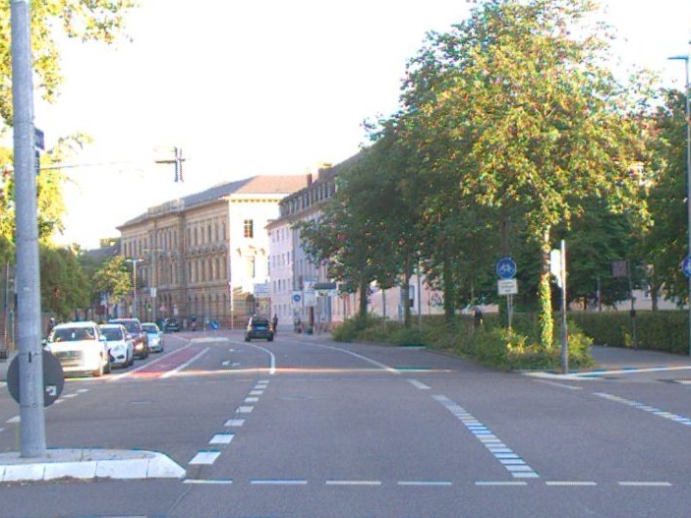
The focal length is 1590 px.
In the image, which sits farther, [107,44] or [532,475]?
[107,44]

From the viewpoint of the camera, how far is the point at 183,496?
13.7m

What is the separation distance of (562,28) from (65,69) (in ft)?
44.4

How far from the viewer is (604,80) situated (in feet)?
137

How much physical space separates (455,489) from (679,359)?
32.0 metres

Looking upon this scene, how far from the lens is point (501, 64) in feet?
136

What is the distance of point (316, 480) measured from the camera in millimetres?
15198

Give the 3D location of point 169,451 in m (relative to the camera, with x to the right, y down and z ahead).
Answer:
(-2.06, 2.15, 18.62)

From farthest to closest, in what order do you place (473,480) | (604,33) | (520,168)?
(604,33) → (520,168) → (473,480)

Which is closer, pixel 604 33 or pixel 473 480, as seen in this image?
pixel 473 480

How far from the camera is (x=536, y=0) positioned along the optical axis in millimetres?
50073

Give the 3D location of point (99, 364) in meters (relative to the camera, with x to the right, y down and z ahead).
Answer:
(-7.56, 3.08, 48.97)

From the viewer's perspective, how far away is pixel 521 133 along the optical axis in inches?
1597

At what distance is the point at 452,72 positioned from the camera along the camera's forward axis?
4905 centimetres

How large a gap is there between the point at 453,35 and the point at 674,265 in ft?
35.5

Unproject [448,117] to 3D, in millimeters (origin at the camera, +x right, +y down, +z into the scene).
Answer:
(2815, -3674, 43435)

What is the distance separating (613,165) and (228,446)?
3289 centimetres

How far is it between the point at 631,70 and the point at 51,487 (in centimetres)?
2971

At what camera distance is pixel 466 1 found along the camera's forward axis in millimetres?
49886

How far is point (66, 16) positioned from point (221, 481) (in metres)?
27.9

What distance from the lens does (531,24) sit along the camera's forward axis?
1681 inches

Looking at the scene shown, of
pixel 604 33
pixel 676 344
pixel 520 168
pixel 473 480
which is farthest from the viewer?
pixel 676 344
